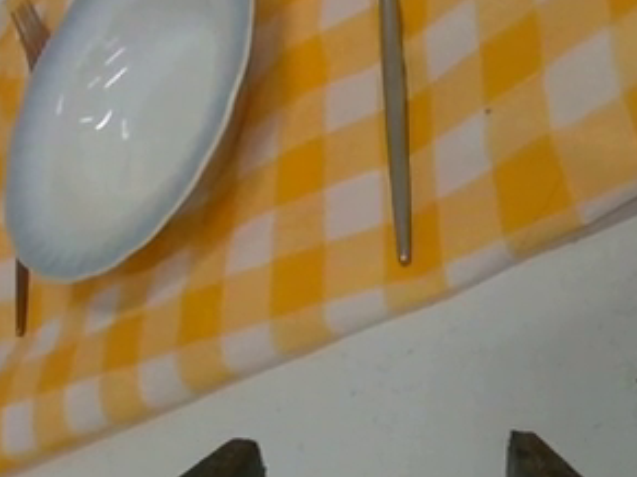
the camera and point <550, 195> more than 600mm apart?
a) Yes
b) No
b) No
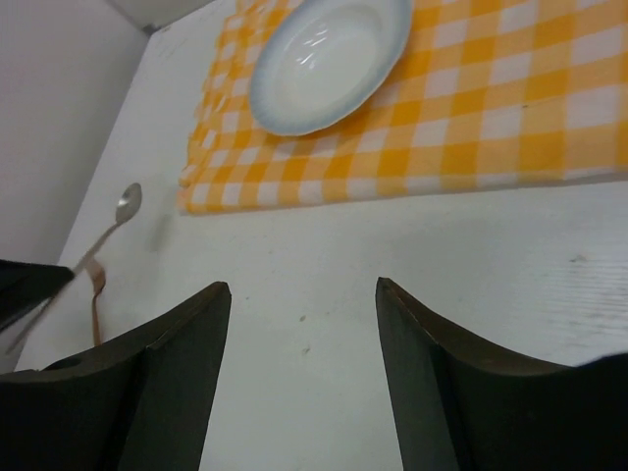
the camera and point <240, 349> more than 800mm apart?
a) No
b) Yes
a) No
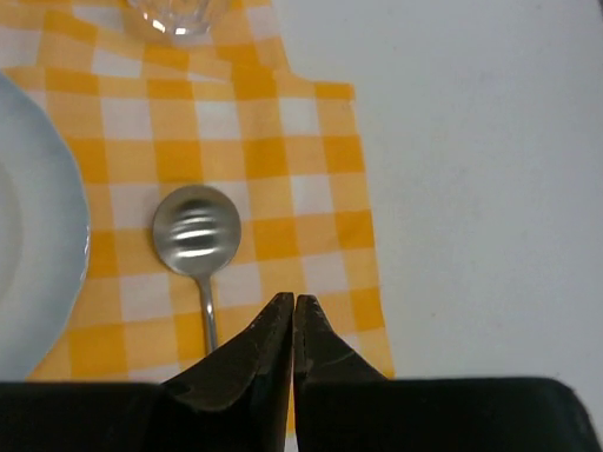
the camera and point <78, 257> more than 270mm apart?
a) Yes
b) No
b) No
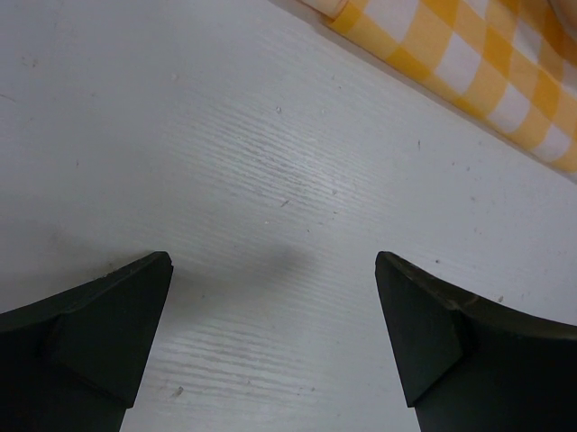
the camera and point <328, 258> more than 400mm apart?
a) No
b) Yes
a) No
